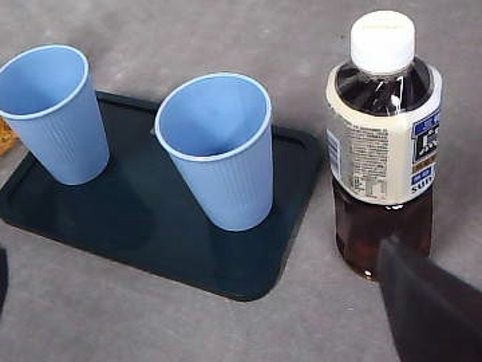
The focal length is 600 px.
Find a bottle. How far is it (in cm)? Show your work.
Position in the image: (383, 94)
Endpoints: (328, 145), (437, 145)
Span in pixels = 437 - 328 = 109 px
Real span ~ 5.8 cm
Distance = focal length * real span / span in pixels = 600 * 5.8 / 109 = 31.9 cm
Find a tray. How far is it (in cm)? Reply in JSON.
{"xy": [135, 217], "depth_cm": 49.9}
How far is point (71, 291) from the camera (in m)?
0.469
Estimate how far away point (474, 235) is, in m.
0.435
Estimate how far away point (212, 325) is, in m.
0.430
